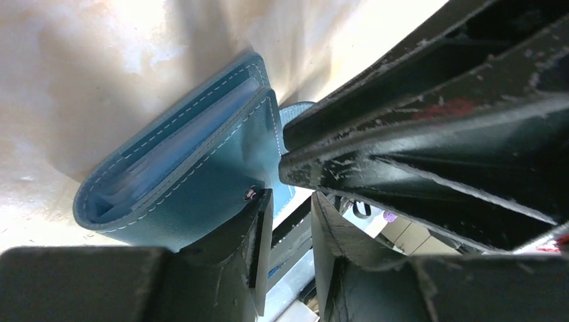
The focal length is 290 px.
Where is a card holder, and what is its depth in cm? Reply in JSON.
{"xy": [160, 194], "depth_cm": 8.7}
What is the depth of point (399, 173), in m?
0.09
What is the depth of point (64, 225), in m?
0.09
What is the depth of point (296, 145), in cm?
11.4
